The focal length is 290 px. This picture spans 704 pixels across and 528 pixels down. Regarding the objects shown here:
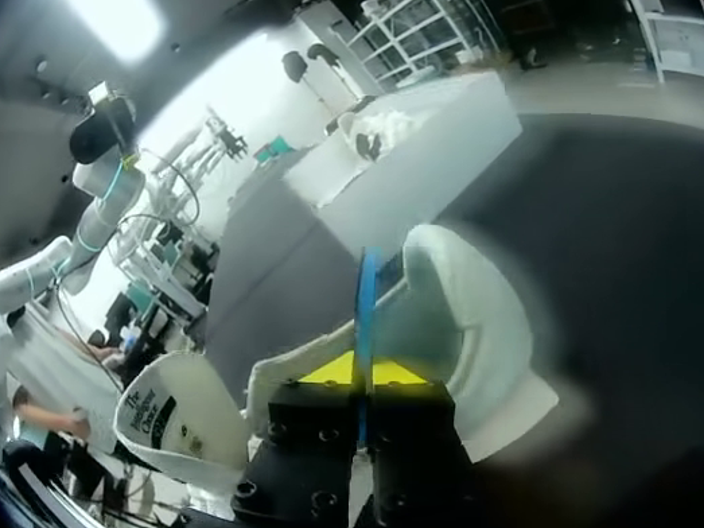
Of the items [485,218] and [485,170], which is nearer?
[485,218]

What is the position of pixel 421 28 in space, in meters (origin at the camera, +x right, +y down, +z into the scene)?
(0.835, -2.910, 2.559)

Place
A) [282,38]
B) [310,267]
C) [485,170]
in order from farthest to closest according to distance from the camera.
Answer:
[282,38], [310,267], [485,170]

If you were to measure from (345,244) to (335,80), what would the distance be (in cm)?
464.4

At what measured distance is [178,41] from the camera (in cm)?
266.4

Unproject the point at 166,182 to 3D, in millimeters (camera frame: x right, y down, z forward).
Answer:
(-984, -409, 1219)

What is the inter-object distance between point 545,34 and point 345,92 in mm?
3224

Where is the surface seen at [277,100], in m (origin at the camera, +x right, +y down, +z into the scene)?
(-1.166, -2.471, 3.723)

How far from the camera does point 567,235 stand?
0.589 feet

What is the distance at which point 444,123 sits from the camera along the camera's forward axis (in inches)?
10.63

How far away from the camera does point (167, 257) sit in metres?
3.030

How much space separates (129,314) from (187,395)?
17.276ft

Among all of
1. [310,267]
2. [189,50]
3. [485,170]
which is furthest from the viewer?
[189,50]

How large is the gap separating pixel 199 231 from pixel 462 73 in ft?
12.819

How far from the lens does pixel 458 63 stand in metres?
2.621

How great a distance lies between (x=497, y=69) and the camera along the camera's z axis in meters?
2.274

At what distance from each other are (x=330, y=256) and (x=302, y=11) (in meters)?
5.107

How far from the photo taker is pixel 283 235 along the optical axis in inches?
25.60

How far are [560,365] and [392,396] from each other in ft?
0.411

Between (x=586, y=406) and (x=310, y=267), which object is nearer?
(x=586, y=406)

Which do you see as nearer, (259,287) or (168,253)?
(259,287)

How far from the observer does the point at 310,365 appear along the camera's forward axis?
130 millimetres

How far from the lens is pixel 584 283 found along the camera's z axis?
0.147m
